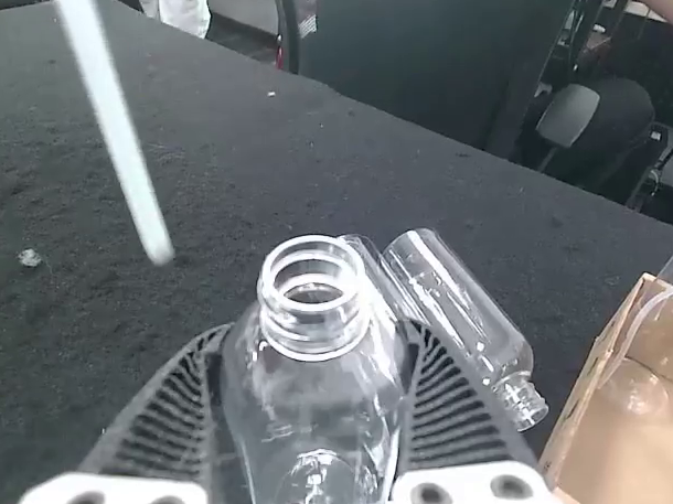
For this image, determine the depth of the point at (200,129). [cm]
It's 37.4 centimetres away.

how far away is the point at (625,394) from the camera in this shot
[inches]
It's about 9.7 inches away.

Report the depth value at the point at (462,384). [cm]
Close to 10.0 centimetres.

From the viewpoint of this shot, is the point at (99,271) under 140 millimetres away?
Nope.

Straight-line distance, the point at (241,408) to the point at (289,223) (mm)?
Estimated: 208 millimetres.

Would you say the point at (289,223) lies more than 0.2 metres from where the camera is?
Yep.

